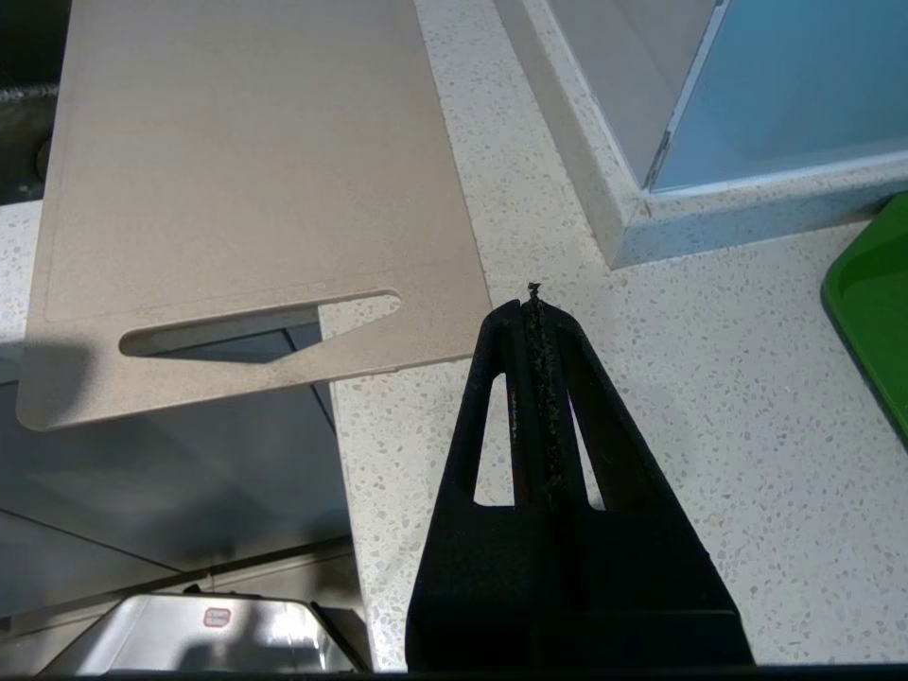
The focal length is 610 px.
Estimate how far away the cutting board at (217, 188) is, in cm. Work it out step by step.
Real size ≈ 25.9 cm
Edge pixels: (43, 218), (451, 149)
Size in pixels = √((451 − 43)² + (218 − 149)²) = 414 px
Depth = focal length × real size ÷ size in pixels = 610 × 25.9 ÷ 414 = 38.2 cm
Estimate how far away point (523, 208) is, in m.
0.390
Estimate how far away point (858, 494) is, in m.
0.312
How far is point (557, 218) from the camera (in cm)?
38.8
